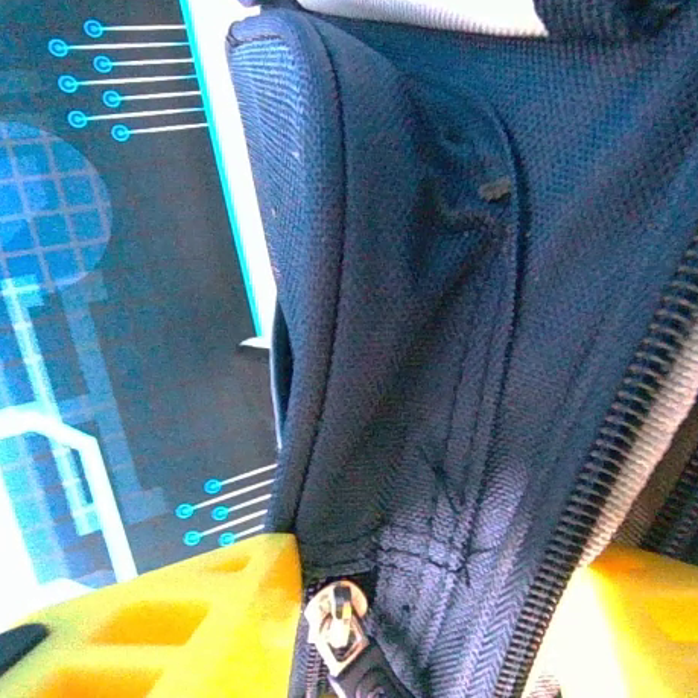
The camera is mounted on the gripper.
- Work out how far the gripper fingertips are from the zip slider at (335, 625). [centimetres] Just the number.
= 1.9
